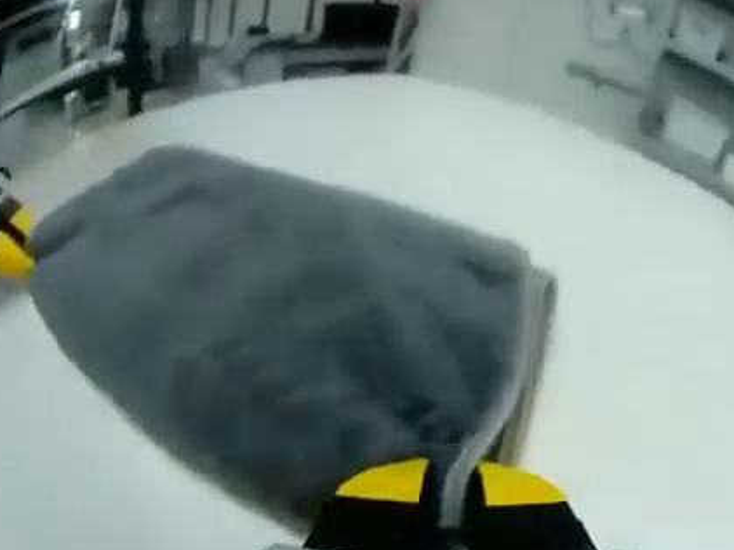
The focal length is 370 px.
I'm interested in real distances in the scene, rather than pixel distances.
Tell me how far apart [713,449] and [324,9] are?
436.9 centimetres

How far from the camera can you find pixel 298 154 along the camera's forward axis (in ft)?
1.256

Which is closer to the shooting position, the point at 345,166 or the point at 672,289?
the point at 672,289

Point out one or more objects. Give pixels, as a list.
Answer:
- grey plush towel (280,322)

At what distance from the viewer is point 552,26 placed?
1.874 m

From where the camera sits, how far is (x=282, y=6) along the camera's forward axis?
3712mm

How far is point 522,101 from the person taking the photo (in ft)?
7.476

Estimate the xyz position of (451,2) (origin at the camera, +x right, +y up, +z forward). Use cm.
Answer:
(48.7, 199.5, 209.9)

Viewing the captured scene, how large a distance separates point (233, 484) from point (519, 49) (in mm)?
2807

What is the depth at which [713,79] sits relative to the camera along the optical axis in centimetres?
126.4

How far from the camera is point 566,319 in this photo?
0.200 metres

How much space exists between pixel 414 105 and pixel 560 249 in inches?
19.59

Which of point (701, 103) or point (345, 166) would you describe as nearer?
point (345, 166)

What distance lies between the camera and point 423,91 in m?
0.812

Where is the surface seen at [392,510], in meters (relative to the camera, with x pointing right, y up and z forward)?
(0.004, -0.056, 0.075)

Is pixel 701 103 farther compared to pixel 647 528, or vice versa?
pixel 701 103

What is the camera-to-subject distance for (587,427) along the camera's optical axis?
14.0 centimetres

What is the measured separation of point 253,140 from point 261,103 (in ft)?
0.737
